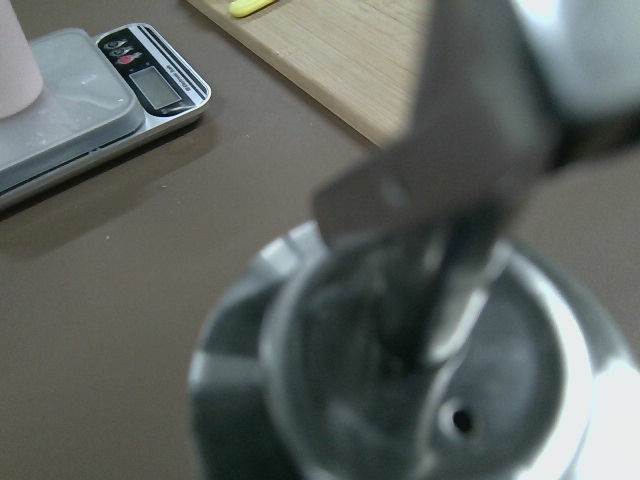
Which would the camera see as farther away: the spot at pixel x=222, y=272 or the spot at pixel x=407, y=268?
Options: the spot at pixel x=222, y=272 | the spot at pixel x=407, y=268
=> the spot at pixel x=222, y=272
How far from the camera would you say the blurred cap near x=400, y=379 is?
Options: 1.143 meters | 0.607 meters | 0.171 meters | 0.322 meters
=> 0.171 meters
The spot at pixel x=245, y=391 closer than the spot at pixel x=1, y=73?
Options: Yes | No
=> Yes
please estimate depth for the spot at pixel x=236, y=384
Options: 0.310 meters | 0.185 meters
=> 0.185 meters
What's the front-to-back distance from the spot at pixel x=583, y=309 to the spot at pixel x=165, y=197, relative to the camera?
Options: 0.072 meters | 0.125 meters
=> 0.072 meters
